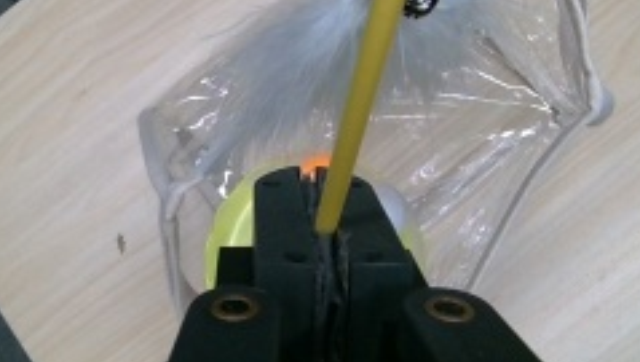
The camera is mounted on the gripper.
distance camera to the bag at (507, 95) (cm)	45.4
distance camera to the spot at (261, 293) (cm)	7.7
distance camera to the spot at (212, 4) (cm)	46.6
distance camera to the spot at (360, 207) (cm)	11.5
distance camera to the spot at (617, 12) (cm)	46.3
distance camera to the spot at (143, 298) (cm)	43.6
